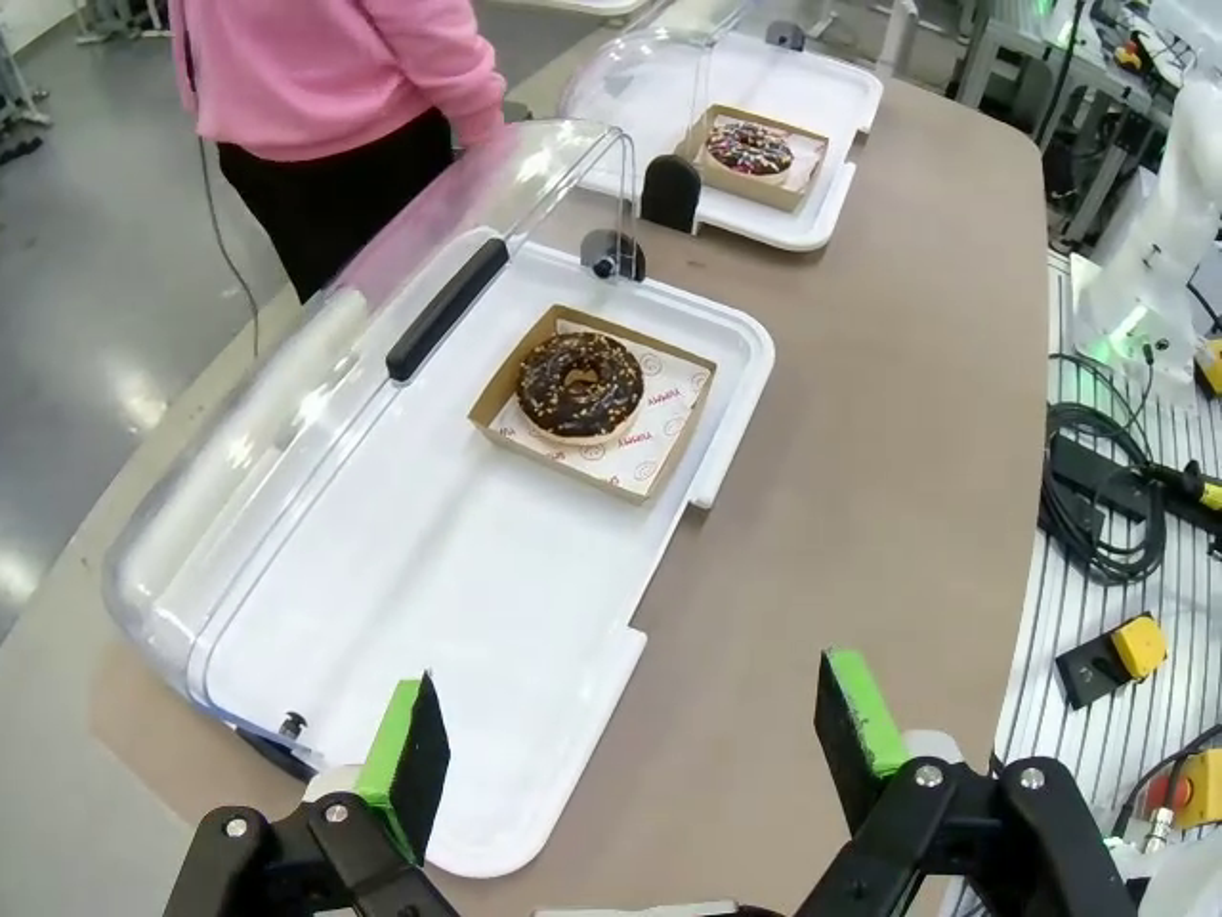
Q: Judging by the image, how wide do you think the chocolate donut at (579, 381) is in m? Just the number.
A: 0.090
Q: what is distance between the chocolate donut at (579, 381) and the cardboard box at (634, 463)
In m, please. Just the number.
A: 0.073
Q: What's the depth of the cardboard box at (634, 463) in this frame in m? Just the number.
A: 0.495
